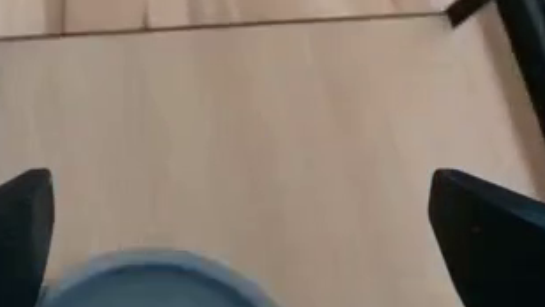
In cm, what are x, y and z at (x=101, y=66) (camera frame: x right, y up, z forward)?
(-6.4, 3.2, 20.6)

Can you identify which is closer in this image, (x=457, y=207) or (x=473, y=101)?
(x=457, y=207)

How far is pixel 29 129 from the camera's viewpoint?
19.1 cm

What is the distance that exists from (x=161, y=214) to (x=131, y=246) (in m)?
0.015

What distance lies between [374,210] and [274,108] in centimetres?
5.3

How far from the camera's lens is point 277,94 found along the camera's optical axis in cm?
22.5

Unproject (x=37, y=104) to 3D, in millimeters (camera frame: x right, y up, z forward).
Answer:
(-84, 17, 194)

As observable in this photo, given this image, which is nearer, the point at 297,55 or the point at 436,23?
the point at 297,55

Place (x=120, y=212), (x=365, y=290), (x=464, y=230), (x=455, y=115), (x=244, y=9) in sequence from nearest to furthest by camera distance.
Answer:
(x=464, y=230), (x=120, y=212), (x=365, y=290), (x=455, y=115), (x=244, y=9)

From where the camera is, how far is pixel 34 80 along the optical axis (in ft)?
0.643

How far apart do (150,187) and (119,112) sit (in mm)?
30

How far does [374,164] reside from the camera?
0.754 ft

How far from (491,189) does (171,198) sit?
0.122m

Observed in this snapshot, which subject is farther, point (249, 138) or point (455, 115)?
point (455, 115)

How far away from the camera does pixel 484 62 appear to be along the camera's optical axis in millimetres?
321

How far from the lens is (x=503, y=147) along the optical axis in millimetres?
307

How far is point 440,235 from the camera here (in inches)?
4.40

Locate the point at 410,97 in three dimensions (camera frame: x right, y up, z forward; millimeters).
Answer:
(56, 24, 245)

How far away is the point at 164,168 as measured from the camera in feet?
0.663

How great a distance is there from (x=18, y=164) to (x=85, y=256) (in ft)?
0.126

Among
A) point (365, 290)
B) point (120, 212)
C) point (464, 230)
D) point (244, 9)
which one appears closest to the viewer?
point (464, 230)

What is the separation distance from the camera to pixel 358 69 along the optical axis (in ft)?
0.791

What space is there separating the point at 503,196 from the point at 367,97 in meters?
0.145
